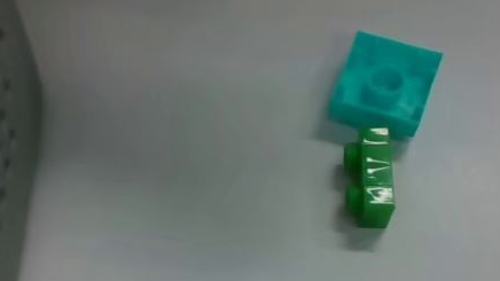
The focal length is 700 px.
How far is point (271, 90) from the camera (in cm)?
25.9
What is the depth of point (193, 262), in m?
0.231
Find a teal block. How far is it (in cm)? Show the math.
Position in the image: (383, 86)
Edge pixels: (342, 72), (426, 99)
Span in pixels = sqrt((426 - 342)**2 + (99 - 72)**2) = 88 px
True span ~ 3.0 cm
Distance = focal length * true span / span in pixels = 700 * 3.0 / 88 = 23.9 cm
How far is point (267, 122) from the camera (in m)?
0.253
